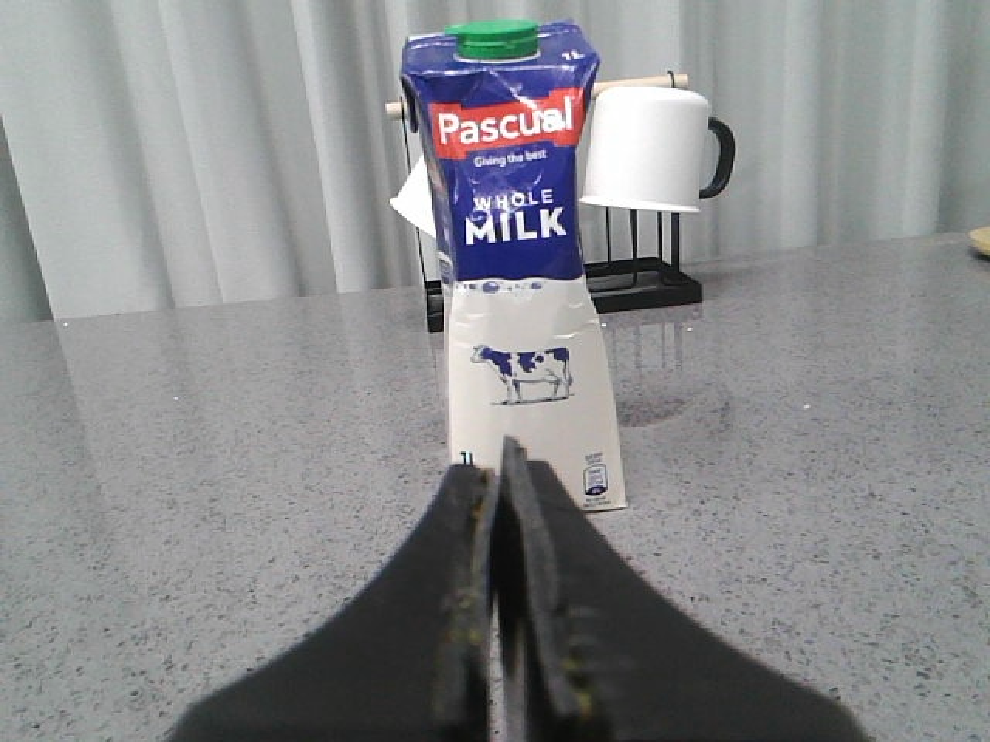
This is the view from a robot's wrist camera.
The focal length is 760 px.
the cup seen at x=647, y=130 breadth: 0.083 m
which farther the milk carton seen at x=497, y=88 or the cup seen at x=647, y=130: the cup
